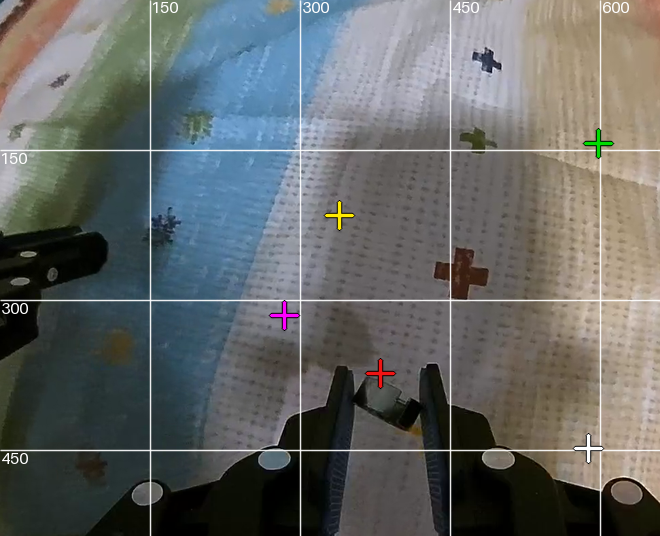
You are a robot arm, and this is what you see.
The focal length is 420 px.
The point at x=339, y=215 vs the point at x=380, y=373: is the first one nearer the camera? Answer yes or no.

no

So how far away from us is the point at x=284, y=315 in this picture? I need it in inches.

approximately 6.4 inches

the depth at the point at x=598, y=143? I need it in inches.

approximately 6.3 inches

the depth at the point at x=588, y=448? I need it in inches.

approximately 4.7 inches

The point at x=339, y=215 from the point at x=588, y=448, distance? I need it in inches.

approximately 5.3 inches

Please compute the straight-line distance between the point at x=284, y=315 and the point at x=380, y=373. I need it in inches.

approximately 1.7 inches

